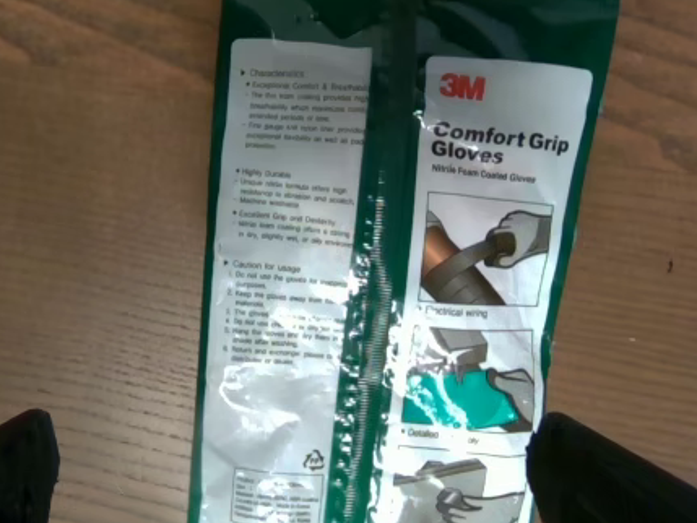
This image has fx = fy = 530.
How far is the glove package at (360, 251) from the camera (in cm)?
19.7
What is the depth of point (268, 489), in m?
0.20
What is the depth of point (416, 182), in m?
0.18
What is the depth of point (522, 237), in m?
0.19
